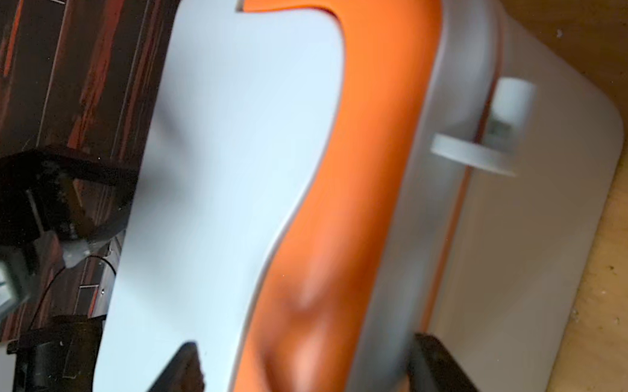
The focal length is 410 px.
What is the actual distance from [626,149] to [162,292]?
0.198 m

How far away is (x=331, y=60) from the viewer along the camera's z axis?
96 mm

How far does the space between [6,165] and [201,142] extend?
0.437 ft

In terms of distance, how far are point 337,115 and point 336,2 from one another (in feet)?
0.093

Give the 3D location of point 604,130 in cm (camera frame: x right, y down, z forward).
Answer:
(11.4, -2.5, 16.3)

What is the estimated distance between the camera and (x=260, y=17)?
0.121 meters

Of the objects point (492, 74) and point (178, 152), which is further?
point (178, 152)

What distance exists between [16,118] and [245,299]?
2.221 feet

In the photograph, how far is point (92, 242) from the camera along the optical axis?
0.765 ft

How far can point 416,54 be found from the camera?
83 millimetres

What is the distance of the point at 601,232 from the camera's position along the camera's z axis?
0.185 metres

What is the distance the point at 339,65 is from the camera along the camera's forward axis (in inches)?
3.70

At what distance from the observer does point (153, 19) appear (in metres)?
0.658

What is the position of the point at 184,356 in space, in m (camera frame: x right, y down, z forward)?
(-0.029, 0.032, 0.094)

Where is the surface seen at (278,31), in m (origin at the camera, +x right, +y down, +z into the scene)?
(-0.011, -0.045, 0.113)

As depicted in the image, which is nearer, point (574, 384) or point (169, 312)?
point (169, 312)

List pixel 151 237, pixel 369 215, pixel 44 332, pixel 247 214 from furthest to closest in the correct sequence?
1. pixel 44 332
2. pixel 151 237
3. pixel 247 214
4. pixel 369 215

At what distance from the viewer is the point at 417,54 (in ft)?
0.270

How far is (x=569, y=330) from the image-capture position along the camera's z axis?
0.636ft

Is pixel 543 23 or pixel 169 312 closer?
pixel 169 312

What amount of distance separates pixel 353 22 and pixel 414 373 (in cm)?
7.7

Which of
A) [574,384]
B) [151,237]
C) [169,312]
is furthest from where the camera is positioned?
[574,384]

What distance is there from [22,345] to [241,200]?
42.2 cm
